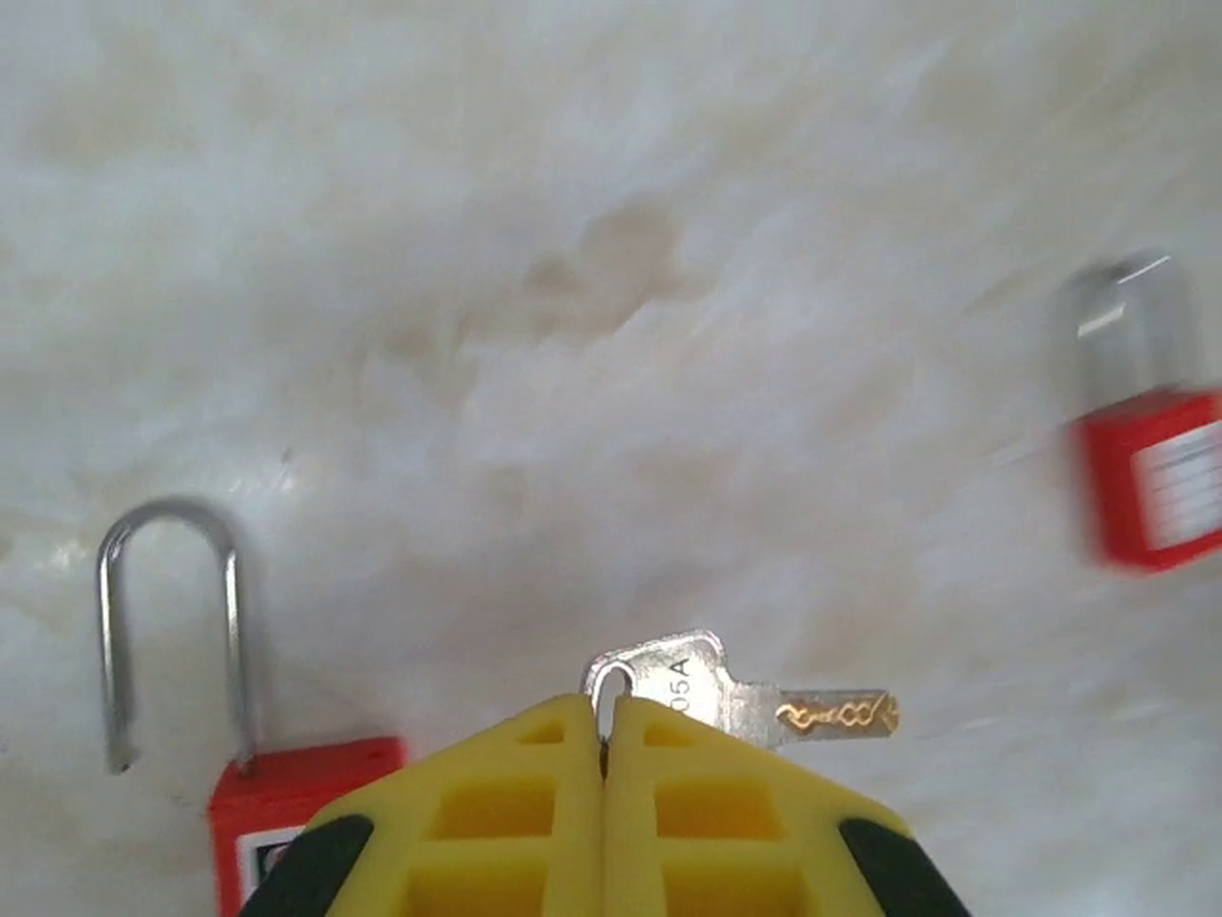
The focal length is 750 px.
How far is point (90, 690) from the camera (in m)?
0.158
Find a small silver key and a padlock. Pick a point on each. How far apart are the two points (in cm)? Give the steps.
Small silver key: pixel (676, 669), depth: about 19.2 cm
Padlock: pixel (1148, 438), depth: about 20.4 cm
Offset in the image plane: about 14.4 cm
Depth offset = 20.4 - 19.2 = 1.2 cm
Straight-line distance = sqrt(offset in the image plane^2 + depth offset^2) = sqrt(14.4^2 + 1.2^2) = 14.4 cm
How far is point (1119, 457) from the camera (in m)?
0.208
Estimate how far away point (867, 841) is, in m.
0.061
